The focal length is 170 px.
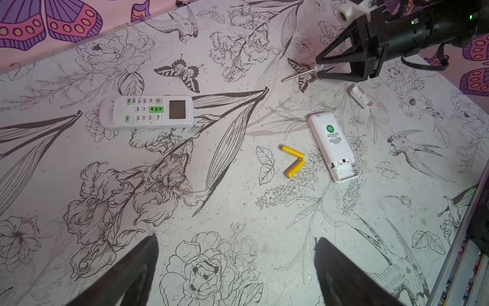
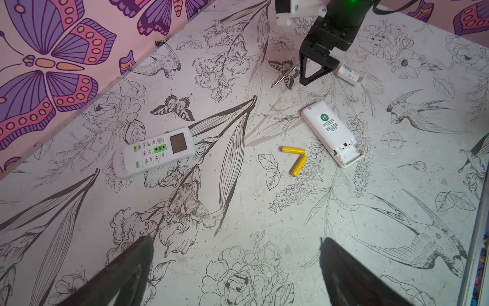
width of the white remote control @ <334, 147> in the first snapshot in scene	5.5 cm
